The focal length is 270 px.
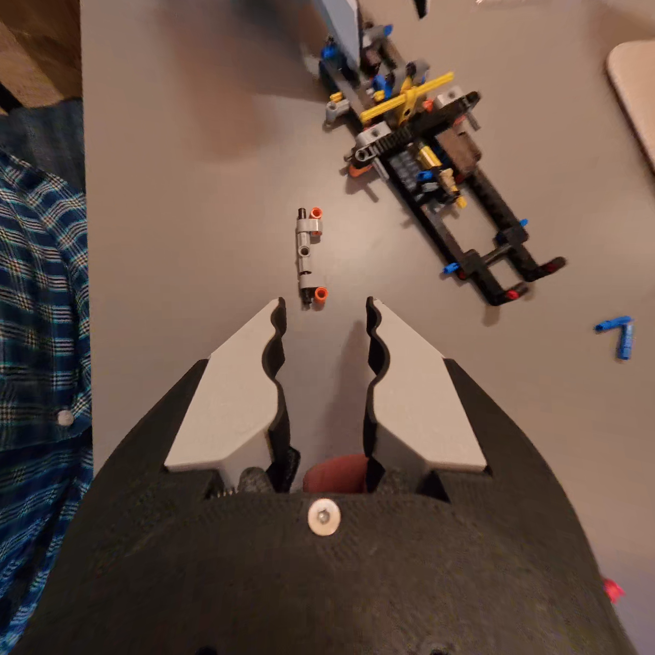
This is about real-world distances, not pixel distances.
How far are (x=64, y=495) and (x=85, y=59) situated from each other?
0.909 ft

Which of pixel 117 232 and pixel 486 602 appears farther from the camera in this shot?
pixel 117 232

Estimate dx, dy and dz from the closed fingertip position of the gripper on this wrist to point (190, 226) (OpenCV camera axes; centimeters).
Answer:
(-8.2, -4.5, 1.0)

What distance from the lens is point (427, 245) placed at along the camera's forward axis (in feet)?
0.590

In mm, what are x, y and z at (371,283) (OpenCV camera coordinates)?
(27, -27, 170)

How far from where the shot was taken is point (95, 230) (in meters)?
0.156

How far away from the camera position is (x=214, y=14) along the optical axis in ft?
0.628

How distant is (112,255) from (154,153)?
69mm

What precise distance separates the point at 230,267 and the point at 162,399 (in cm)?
10.2

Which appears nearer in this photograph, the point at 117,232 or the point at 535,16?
the point at 117,232

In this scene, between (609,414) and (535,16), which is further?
(535,16)

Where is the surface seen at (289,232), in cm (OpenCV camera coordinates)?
(-2.4, -5.9, 17.0)

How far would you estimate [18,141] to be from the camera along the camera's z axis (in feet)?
0.666

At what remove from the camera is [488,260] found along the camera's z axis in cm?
17.5

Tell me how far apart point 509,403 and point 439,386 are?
118 millimetres

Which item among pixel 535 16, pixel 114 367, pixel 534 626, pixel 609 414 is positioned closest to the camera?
pixel 534 626

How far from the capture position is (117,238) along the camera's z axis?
156 millimetres

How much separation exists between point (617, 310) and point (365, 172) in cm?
19.6

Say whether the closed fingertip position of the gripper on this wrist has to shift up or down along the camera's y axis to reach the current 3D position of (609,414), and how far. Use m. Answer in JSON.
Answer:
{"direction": "down", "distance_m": 0.070}

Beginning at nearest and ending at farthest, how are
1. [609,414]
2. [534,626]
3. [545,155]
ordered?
[534,626]
[609,414]
[545,155]

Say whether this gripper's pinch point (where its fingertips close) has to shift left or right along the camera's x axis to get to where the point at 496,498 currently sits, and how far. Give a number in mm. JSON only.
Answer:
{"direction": "right", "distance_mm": 34}

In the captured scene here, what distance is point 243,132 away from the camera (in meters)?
0.178

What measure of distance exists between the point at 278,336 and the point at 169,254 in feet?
0.335

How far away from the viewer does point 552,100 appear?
21.5cm

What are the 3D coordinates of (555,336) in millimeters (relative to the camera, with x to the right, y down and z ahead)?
(148, 6, 178)

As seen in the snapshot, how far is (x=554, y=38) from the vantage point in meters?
0.228

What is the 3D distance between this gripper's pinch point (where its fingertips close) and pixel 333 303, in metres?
0.013
